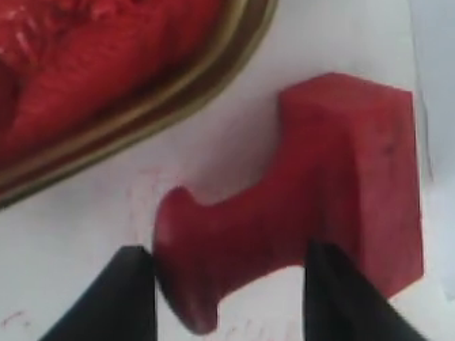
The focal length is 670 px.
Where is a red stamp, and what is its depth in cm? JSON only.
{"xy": [344, 173], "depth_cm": 12.1}
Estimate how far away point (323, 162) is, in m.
0.123
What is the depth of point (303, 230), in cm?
12.4
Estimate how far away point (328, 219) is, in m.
0.125
